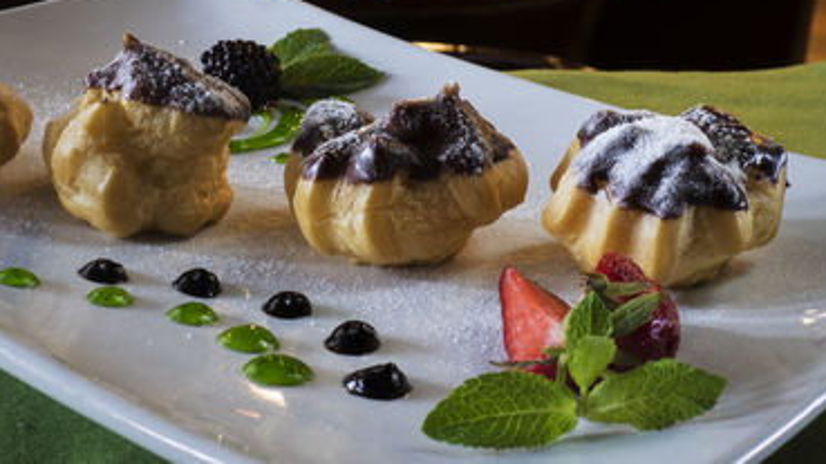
I'd like the distance from the camera to the blackberry.
Close to 0.624 metres.
Which item takes up more length in the real world, the blackberry or the mint sprig at (594, 384)?
The mint sprig, at its longest.
How much does the dessert pastry shell at (656, 234) measure along its longest side?
Estimated 0.054 metres.
